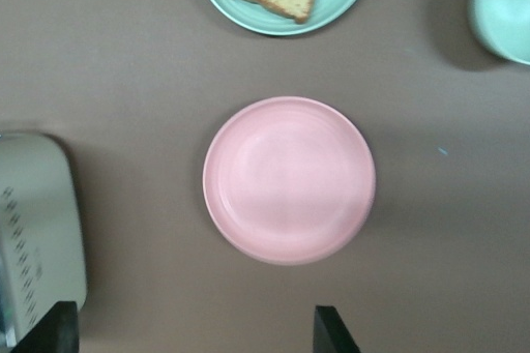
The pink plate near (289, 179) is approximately 20 centimetres in width.
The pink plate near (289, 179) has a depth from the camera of 49 centimetres.
